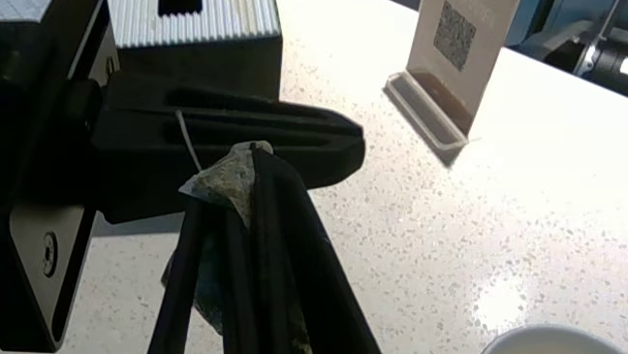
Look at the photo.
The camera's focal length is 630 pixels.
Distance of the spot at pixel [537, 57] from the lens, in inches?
66.4 in

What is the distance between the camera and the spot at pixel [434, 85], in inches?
23.3 in

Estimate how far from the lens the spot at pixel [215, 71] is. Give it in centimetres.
40.9 cm

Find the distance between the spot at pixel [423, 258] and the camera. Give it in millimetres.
487 mm

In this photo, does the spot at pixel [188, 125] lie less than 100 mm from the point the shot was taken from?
No

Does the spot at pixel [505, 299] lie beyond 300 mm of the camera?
Yes

